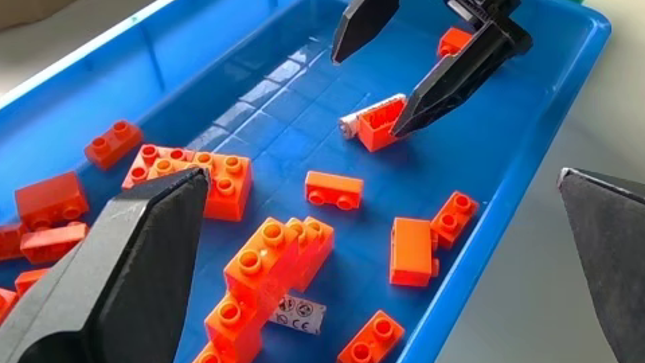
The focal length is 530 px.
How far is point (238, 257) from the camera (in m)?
0.204
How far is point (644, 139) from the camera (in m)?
0.329
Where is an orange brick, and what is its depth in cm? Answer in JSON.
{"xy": [386, 127], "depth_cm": 29.9}
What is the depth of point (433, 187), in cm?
29.2
